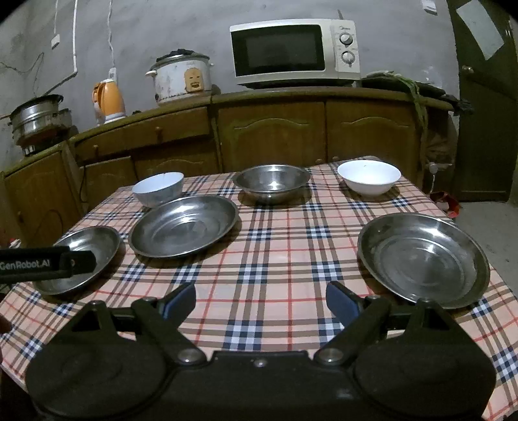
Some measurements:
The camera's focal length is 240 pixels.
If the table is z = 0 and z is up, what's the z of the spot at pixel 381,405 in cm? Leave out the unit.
16.7

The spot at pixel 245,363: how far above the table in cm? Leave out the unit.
16.4

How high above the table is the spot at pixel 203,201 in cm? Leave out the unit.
2.2

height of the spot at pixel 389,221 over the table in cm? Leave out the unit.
2.5

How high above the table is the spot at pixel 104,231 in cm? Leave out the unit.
2.5

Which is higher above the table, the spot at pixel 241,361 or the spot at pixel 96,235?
spot at pixel 241,361

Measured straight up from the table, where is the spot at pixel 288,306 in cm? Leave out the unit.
0.0

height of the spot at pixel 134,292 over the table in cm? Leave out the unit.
0.0

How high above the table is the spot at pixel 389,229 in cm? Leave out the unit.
1.6

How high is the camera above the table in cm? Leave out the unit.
22.0

